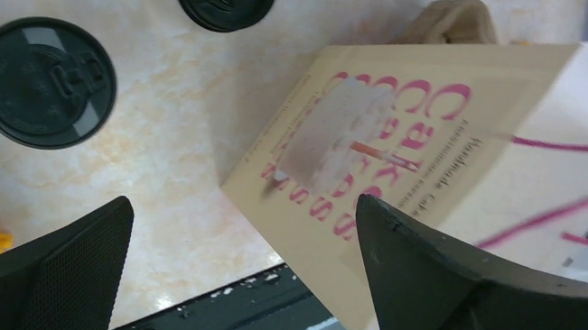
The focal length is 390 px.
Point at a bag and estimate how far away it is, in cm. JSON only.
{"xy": [480, 93], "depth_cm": 24.7}
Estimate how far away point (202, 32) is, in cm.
40.1
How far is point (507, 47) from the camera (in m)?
0.251
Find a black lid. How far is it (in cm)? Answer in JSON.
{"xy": [42, 73], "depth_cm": 25.3}
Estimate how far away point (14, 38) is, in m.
0.243
